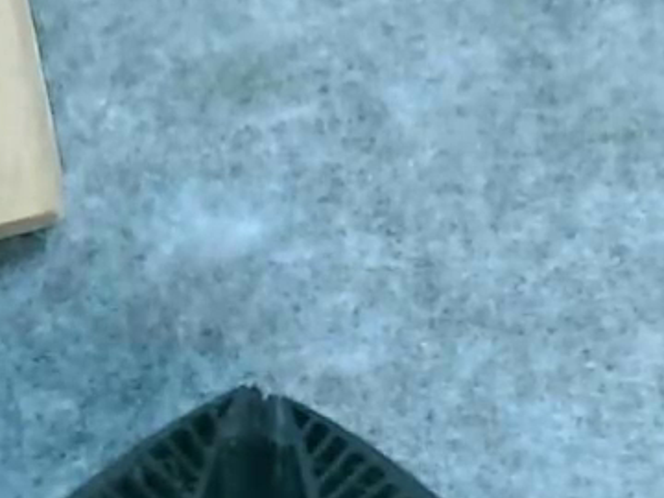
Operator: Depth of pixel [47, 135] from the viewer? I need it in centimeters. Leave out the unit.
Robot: 14
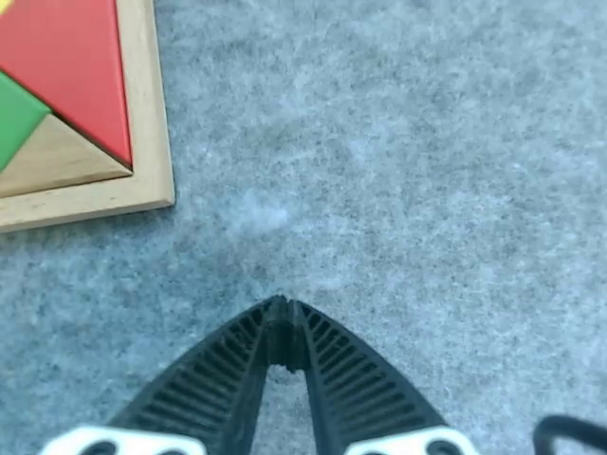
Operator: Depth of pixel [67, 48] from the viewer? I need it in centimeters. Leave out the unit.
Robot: 14
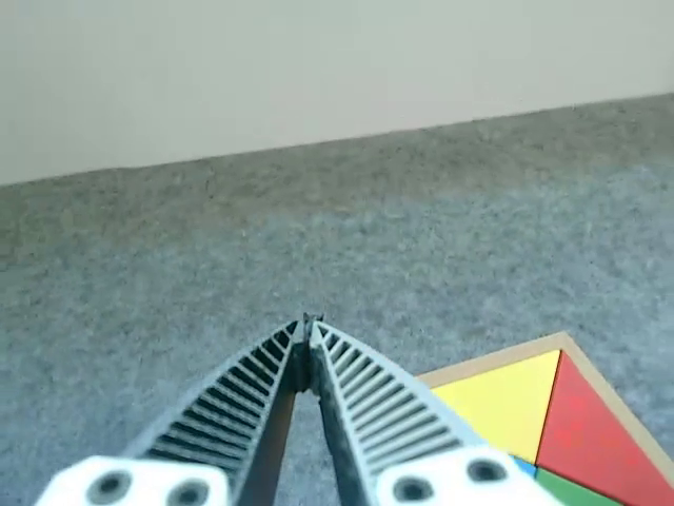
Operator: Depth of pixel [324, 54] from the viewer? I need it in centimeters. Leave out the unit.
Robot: 40
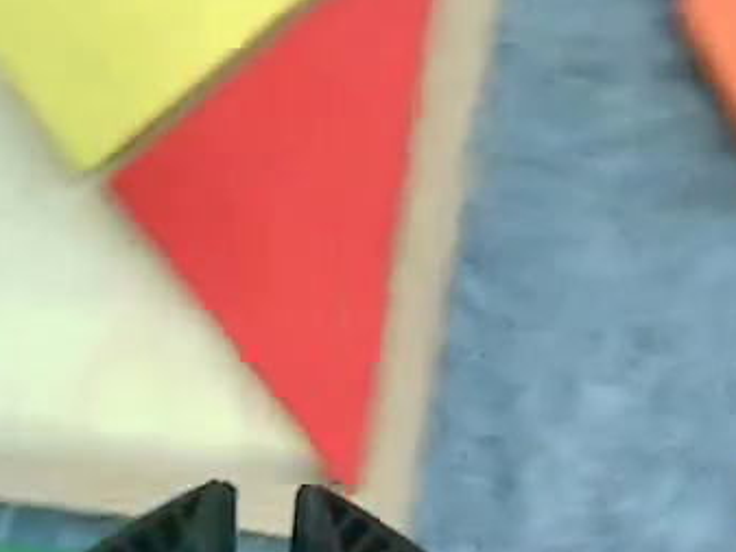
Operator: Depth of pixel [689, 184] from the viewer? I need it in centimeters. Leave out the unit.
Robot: 17
